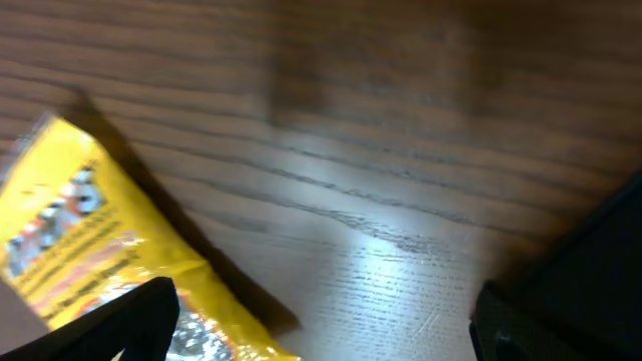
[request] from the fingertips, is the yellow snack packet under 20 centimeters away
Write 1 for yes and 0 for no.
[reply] 1
